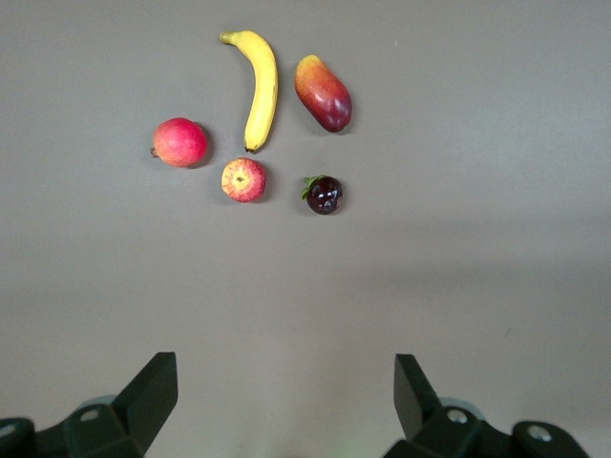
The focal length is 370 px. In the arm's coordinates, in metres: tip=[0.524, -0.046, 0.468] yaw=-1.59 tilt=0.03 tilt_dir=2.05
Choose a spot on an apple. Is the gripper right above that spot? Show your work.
Apple: at (243, 179)
Spot straight below the gripper: (310, 240)
Offset right in the image ≈ -0.098 m
Offset up in the image ≈ 0.103 m
Image right, in the arm's axes = (cos(yaw), sin(yaw)) = (cos(-1.59), sin(-1.59)) = (-0.019, -1.000)
Image up, in the arm's axes = (-sin(yaw), cos(yaw)) = (1.000, -0.019)
Move = offset right * image right + offset up * image up = -0.098 * (-0.019, -1.000) + 0.103 * (1.000, -0.019) = (0.105, 0.096) m
New position = tip + move = (0.524, -0.046) + (0.105, 0.096) = (0.629, 0.050) m
Length of the move = sqrt(0.105^2 + 0.096^2) = 0.142 m
Lined up (within 0.02 m)? 0.142 >= 0.02, so no
